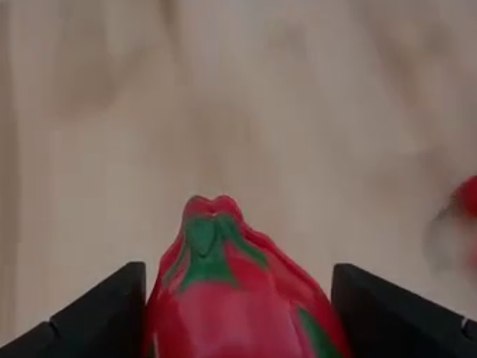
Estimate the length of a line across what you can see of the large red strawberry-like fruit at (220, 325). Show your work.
Real span ~ 4.0 cm
Edges: (145, 325), (341, 325)
Span in the image = 341 - 145 = 196 px
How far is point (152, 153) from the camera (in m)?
0.29
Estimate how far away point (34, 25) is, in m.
0.37
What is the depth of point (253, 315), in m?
0.09
